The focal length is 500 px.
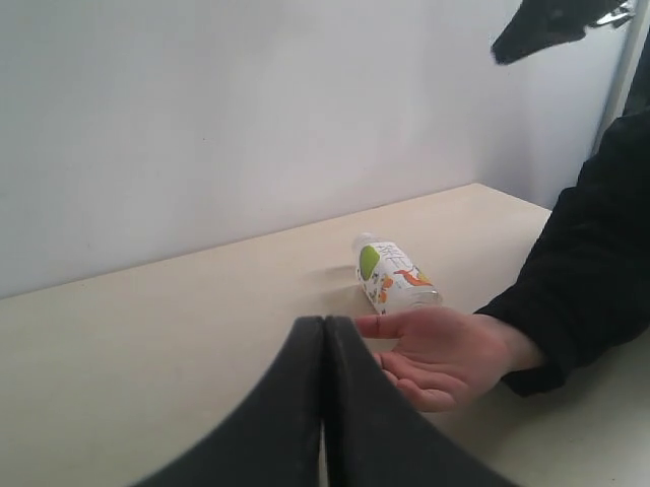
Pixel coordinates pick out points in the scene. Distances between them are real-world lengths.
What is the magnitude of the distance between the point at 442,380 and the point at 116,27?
491 mm

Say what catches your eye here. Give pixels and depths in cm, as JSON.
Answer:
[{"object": "bottle", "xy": [391, 274], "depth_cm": 58.1}]

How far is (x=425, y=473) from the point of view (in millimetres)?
61

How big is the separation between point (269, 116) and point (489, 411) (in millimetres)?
466

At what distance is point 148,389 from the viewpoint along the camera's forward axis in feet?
1.553

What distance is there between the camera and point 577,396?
502 mm

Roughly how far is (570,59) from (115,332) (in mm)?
1069

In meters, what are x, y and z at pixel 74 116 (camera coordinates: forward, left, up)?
(0.565, 0.278, 0.117)

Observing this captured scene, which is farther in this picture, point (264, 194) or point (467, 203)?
point (467, 203)

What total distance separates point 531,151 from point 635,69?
1.273 feet

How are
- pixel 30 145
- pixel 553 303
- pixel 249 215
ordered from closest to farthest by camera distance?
pixel 553 303 < pixel 30 145 < pixel 249 215

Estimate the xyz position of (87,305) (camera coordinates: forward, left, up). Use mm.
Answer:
(586, 273, -99)

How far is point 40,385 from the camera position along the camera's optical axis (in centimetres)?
46.9

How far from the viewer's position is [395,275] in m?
0.578

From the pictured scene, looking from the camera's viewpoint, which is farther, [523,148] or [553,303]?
[523,148]

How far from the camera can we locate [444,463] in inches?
2.50

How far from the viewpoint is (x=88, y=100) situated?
567 millimetres

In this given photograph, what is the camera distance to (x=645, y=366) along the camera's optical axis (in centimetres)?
55.0
